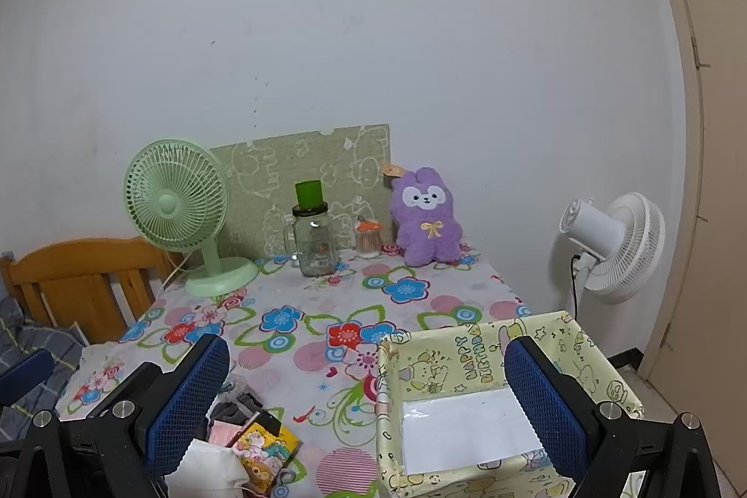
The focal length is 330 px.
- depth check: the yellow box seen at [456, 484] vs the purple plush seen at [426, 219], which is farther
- the purple plush
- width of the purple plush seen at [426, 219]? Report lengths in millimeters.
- ~126 millimeters
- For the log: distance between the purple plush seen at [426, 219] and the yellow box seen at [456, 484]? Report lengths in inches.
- ~21.5 inches
